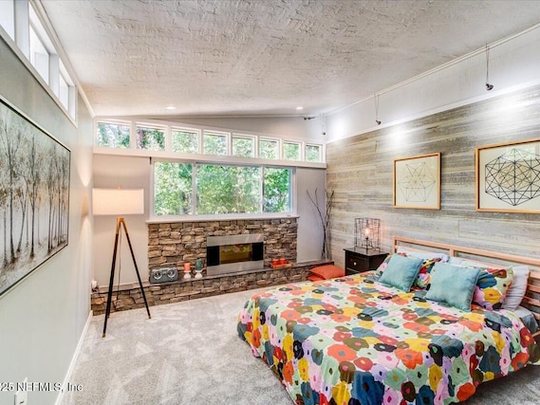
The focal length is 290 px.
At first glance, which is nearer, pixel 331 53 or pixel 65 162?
pixel 65 162

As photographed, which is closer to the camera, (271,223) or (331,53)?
(331,53)

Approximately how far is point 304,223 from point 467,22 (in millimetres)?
3965

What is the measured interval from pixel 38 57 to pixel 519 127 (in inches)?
168

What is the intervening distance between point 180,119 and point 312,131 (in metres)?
2.56

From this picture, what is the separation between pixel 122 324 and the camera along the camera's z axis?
3679mm

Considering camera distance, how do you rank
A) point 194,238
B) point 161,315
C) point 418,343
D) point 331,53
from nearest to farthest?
point 418,343
point 331,53
point 161,315
point 194,238

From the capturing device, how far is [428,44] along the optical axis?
2888mm

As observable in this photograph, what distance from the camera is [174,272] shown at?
14.8 ft

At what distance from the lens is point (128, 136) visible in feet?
14.8

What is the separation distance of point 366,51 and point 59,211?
3.10 meters

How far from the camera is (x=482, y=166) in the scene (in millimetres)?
3163

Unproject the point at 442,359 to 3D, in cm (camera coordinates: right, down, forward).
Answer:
(120, 110, 198)

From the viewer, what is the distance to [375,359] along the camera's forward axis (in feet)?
6.12

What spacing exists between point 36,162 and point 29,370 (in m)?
1.14

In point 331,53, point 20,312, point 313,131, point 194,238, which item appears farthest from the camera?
point 313,131

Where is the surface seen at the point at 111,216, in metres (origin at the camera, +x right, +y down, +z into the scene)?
(-2.26, 0.20, 4.27)

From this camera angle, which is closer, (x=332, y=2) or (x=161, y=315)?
(x=332, y=2)

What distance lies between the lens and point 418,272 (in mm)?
3273

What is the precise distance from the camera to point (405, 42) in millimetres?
2810

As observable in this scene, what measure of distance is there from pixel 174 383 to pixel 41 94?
2.36 metres

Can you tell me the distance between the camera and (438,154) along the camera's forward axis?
3.62m

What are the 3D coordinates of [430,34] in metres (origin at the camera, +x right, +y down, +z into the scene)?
(1.51, -1.58, 2.68)
